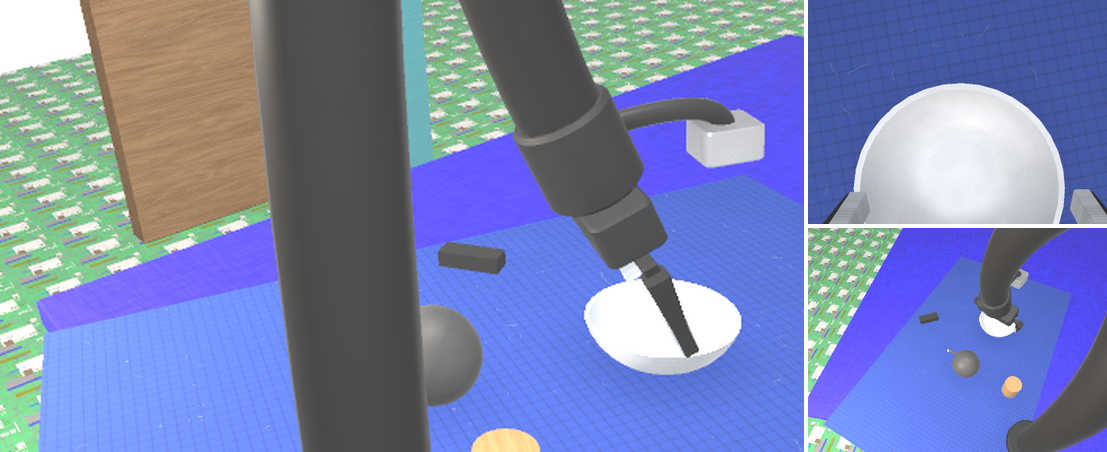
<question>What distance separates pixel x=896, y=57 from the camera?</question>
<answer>The range from the camera to pixel x=896, y=57 is 14.6 cm.</answer>
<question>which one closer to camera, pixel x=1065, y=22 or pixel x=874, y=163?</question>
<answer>Between pixel x=1065, y=22 and pixel x=874, y=163, the one more in the foreground is pixel x=874, y=163.</answer>
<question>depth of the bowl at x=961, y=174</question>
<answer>In this image, the depth of the bowl at x=961, y=174 is roughly 13.9 cm.</answer>
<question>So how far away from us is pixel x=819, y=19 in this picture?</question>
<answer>From the viewpoint of this photo, pixel x=819, y=19 is 14.8 cm away.</answer>
